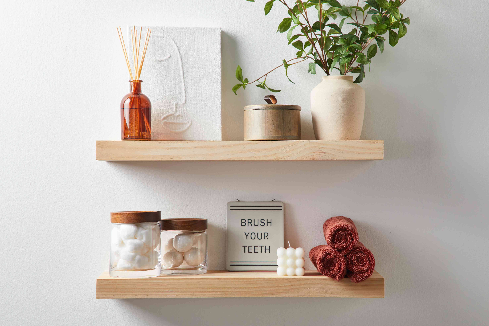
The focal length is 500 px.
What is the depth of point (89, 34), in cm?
110.4
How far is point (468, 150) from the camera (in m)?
1.127
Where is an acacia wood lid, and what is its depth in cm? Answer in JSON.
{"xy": [272, 107], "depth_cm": 100.4}
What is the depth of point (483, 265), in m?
1.122
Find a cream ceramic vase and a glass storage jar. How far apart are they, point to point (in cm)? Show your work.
Cream ceramic vase: at (337, 108), depth: about 100.8 cm
Glass storage jar: at (135, 244), depth: about 98.1 cm
Offset across the image: about 48.8 cm
Depth offset = 100.8 - 98.1 = 2.7 cm
Straight-line distance = sqrt(offset across the image^2 + depth offset^2) = sqrt(48.8^2 + 2.7^2) = 48.9 cm
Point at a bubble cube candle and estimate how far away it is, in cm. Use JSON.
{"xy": [290, 261], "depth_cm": 102.3}
